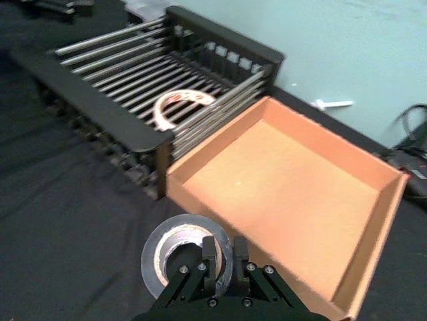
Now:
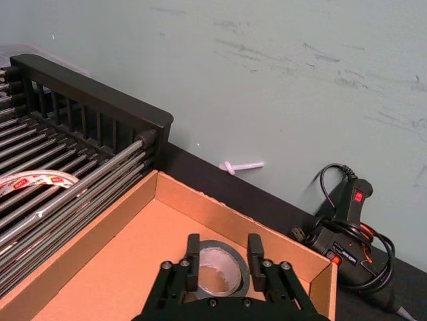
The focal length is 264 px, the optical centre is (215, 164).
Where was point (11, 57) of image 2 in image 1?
[166, 8]
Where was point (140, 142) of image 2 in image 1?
[262, 72]
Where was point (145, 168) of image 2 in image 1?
[259, 95]
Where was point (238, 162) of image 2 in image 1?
[329, 100]
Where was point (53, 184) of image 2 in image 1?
[195, 101]
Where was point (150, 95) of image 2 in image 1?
[259, 41]
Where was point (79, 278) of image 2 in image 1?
[217, 158]
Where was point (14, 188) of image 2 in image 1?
[173, 100]
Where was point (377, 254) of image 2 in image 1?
out of view
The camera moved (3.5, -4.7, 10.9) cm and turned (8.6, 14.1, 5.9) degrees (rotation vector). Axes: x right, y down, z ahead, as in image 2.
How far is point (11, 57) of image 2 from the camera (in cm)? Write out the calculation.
Match in image 1: (166, 8)
Lens distortion: small
Corrected for the turn = (166, 8) rotated by (-8.6, -14.1, -5.9) degrees = (86, 56)
Disparity in x = 86 - 11 = 75 px
Pixels from centre = 86 - 215 = -129 px
Depth = (focal length · move right - pixels from centre · move ahead) / disparity = (264 · 3.5 - (-129) · 10.9) / 75 = (924 - (-1406.1)) / 75 = 2330.1 / 75 = 31.1 cm
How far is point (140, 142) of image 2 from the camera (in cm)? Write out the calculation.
Match in image 1: (262, 72)
Lens distortion: small
Corrected for the turn = (262, 72) rotated by (-8.6, -14.1, -5.9) degrees = (189, 114)
Disparity in x = 189 - 140 = 49 px
Pixels from centre = 189 - 215 = -26 px
Depth = (focal length · move right - pixels from centre · move ahead) / disparity = (264 · 3.5 - (-26) · 10.9) / 49 = (924 - (-283.4)) / 49 = 1207.4 / 49 = 24.6 cm
